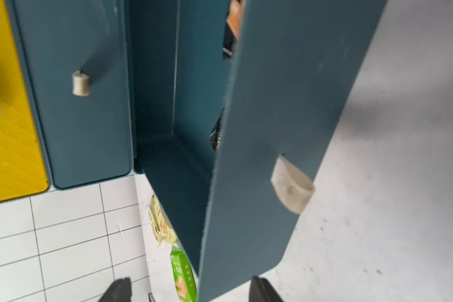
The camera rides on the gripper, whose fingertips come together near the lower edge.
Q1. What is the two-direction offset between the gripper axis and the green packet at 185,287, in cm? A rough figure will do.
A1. left: 1 cm; down: 23 cm

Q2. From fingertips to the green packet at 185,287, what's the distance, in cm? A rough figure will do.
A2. approx. 29 cm

